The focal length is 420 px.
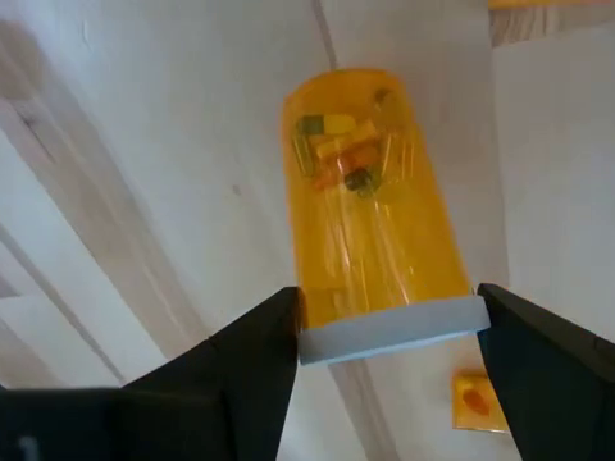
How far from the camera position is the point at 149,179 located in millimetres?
163

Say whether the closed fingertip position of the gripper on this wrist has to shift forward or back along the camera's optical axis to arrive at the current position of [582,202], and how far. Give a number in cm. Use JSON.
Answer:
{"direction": "forward", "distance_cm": 2.0}

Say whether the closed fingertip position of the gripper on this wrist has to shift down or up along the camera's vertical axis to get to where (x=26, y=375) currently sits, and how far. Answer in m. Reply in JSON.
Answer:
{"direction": "down", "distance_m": 0.072}

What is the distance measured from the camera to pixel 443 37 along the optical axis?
0.11 metres

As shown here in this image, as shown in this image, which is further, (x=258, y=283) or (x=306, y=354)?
(x=258, y=283)

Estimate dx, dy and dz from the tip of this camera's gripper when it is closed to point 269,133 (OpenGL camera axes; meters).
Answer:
(-0.034, 0.051, -0.033)

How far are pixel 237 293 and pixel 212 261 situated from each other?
0.02m

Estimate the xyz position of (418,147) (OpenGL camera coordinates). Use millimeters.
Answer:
(29, 21, -106)

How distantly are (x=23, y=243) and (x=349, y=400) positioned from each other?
173 millimetres

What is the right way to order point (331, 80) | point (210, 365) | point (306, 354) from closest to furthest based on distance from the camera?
point (210, 365) → point (306, 354) → point (331, 80)

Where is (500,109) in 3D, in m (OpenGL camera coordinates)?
(0.057, 0.036, -0.118)

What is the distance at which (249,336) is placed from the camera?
3.00 inches

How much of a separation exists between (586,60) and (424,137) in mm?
48

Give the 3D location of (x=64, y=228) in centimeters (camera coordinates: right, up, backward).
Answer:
(-10.4, 0.1, -19.0)

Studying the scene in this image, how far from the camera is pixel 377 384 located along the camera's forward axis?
206mm

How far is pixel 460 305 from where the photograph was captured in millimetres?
81

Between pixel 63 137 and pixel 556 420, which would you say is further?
pixel 63 137

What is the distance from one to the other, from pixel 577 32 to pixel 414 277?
0.08m

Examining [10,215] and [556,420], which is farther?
[10,215]

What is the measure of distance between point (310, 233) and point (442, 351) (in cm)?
11.5

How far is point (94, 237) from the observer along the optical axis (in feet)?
0.62

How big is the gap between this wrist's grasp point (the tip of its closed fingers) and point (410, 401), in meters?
0.12

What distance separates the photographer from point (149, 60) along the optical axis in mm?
136

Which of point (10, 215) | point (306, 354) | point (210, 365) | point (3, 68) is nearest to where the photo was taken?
point (210, 365)

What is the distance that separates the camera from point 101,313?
0.724 ft

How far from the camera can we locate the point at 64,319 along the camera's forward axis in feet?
0.76

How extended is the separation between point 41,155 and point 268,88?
9.8 cm
